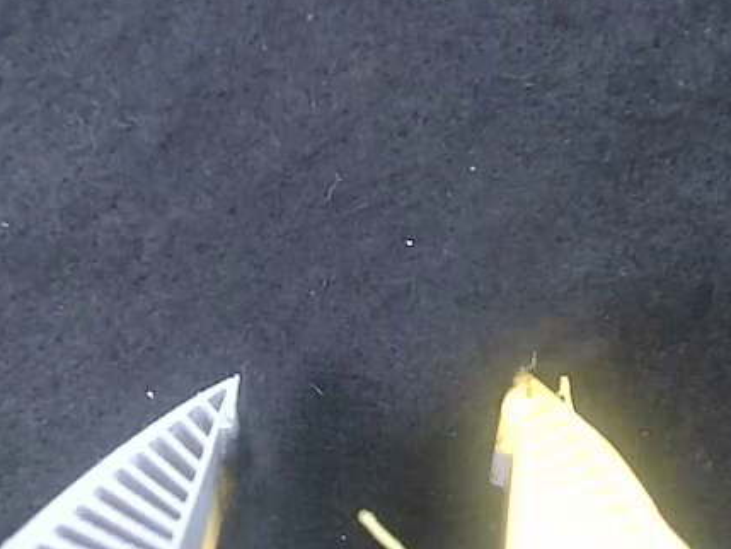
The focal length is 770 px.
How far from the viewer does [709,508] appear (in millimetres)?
158

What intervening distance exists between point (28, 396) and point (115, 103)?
5.7 centimetres

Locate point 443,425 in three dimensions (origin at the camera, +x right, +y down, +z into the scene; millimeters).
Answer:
(15, 30, 152)

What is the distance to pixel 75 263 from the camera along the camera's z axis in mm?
143

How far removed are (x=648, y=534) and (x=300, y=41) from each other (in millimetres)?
100

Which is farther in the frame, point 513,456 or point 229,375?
point 229,375

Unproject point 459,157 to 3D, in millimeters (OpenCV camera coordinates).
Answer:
(18, -22, 148)

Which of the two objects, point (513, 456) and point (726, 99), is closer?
point (513, 456)

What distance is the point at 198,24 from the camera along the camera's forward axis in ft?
0.463

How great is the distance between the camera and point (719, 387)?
0.156m

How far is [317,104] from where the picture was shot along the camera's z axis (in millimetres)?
144

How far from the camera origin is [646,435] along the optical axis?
15.5cm

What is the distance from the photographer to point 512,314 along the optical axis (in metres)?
0.151

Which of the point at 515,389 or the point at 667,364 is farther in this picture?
the point at 667,364

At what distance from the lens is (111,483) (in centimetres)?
10.1

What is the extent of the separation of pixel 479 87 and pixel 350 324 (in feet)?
0.167

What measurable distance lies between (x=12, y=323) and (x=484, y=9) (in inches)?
4.15

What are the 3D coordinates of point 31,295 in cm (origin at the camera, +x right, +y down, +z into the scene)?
(-6.2, 0.4, 14.2)

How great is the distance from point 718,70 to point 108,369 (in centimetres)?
12.9

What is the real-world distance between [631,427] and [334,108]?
0.085m

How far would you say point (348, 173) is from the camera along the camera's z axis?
146 mm
